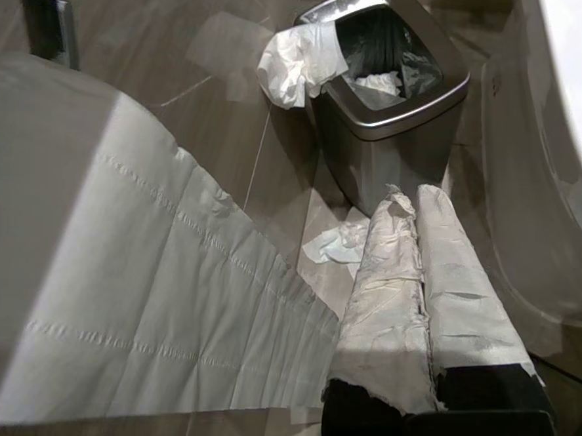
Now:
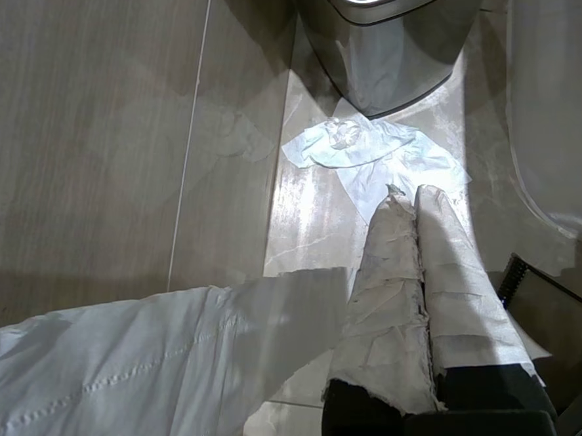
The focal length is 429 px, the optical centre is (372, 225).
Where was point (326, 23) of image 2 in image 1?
[342, 150]
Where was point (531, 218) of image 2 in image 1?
[515, 304]
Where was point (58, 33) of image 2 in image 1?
[191, 132]
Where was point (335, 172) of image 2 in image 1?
[346, 267]
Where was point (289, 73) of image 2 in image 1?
[311, 190]
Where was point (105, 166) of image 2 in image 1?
hidden
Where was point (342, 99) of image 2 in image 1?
[353, 207]
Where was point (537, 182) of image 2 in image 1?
[516, 272]
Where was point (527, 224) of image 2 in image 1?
[513, 310]
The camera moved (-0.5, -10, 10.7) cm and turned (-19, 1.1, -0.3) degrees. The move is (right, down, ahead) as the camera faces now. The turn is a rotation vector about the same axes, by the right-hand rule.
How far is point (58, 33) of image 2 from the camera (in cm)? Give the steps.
In image 1: (191, 132)
Lens distortion: small
Without the rotation = (191, 132) rotated by (19, -1.1, 0.3) degrees = (155, -38)
Shift in x = 155 − 58 = 97 px
Pixels from centre = 155 − 372 = -217 px
Depth = (focal length × move right − pixels from centre × move ahead) / shift = (429 × (-0.5) − (-217) × 10.7) / 97 = (-214.5 − (-2321.9)) / 97 = 2107.4 / 97 = 21.7 cm
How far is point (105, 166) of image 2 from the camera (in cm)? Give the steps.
In image 1: hidden, so can't triangulate
Estimated depth ≈ 26.1 cm
